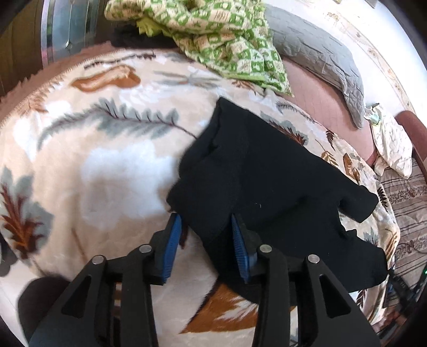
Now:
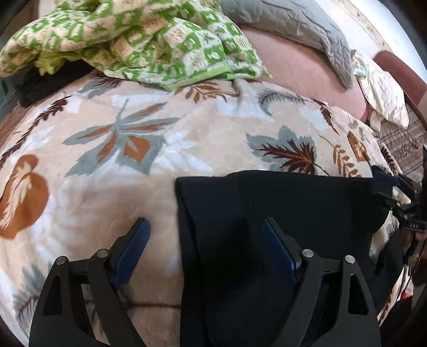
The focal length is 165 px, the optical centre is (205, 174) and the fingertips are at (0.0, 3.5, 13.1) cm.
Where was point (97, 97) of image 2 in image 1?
[178, 62]
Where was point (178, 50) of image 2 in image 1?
[236, 56]
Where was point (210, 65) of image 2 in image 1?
[252, 72]
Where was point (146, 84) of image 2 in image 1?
[210, 69]
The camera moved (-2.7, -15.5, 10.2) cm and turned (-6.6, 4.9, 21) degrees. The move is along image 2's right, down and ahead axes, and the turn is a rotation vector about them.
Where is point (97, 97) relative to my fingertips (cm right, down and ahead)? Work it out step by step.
Same point in image 1: (178, 62)
Lens distortion: too large to triangulate
Depth by eye ≈ 21.6 cm
Right of the camera ≈ -18.5 cm
Down from the camera ≈ -13.2 cm
From the fingertips = (right, down, depth) - fingertips = (-18.5, -13.2, 21.6) - (0.0, 3.5, 13.1) = (-18.5, -16.7, 8.5) cm
Between the fingers? no
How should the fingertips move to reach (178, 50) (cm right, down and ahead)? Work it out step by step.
Same point in image 1: (236, 56)
Lens distortion: too large to triangulate
Depth by eye ≈ 21.7 cm
Right of the camera ≈ -4.4 cm
Down from the camera ≈ -20.9 cm
From the fingertips = (right, down, depth) - fingertips = (-4.4, -20.9, 21.7) - (0.0, 3.5, 13.1) = (-4.4, -24.4, 8.6) cm
Between the fingers? no
